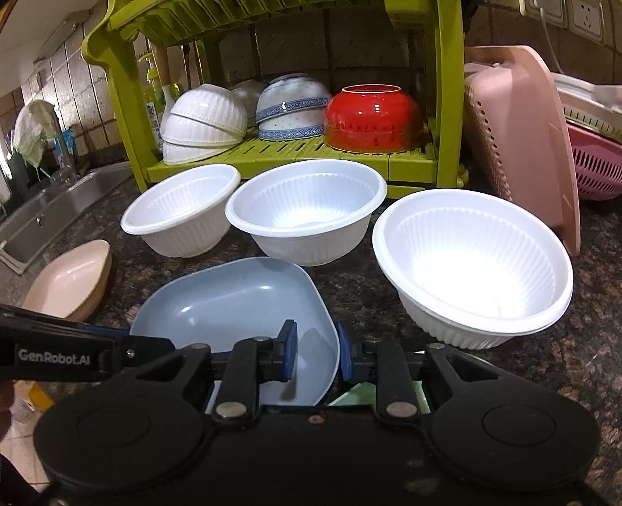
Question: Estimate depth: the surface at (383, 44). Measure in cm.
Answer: 41.6 cm

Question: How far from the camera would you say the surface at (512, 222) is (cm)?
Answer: 17.3 cm

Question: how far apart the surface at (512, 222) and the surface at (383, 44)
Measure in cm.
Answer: 43.4 cm

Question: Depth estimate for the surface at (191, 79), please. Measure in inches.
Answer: 21.1 in

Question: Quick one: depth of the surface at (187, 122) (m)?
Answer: 0.322 m

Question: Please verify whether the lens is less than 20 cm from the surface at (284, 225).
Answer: no

